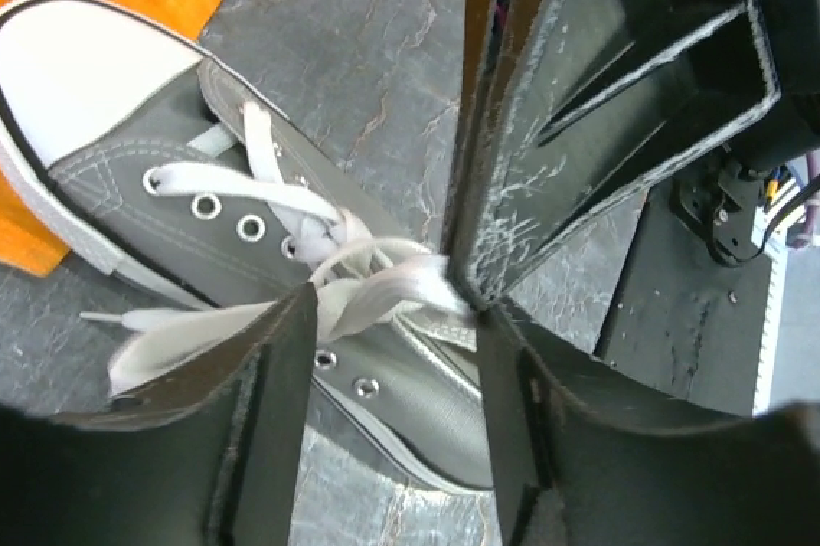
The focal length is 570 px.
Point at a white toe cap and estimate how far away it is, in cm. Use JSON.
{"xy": [78, 62], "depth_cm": 18.0}
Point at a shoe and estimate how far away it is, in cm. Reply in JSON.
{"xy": [141, 149], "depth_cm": 17.5}
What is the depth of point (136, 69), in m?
0.188
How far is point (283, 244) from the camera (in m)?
0.190
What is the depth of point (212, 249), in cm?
18.1
